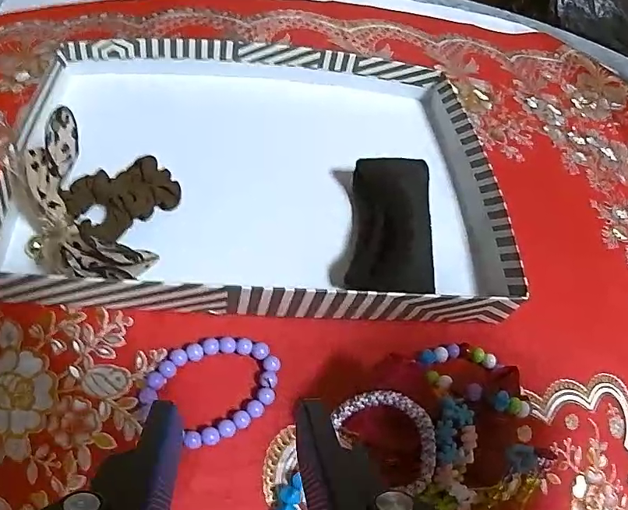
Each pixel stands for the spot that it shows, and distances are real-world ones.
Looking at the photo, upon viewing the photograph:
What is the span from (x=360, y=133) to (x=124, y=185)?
188 mm

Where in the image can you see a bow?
(61,205)

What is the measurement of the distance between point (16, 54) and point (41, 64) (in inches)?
1.57

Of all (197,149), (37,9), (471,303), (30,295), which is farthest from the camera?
(37,9)

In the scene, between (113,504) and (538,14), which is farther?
(538,14)

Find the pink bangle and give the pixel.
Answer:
[389,430]

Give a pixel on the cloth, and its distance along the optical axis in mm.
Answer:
(591, 251), 371 mm

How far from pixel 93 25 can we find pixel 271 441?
0.431m

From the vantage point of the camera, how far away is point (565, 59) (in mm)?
547

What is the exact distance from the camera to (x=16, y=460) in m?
0.195

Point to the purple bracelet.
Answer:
(213, 395)

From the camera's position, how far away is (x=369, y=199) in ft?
1.030

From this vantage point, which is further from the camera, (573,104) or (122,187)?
(573,104)

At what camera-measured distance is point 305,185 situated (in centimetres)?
33.2

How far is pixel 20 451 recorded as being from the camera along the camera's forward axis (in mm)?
198

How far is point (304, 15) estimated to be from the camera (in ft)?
1.584

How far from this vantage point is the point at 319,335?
27.4cm

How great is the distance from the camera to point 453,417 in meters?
0.233

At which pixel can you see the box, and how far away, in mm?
(264, 306), 259 mm

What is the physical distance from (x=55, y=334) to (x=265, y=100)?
24.2 centimetres

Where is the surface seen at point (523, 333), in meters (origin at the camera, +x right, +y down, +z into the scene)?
(0.147, 0.051, 0.307)

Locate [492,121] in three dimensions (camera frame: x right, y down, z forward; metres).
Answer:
(0.179, -0.133, 0.439)
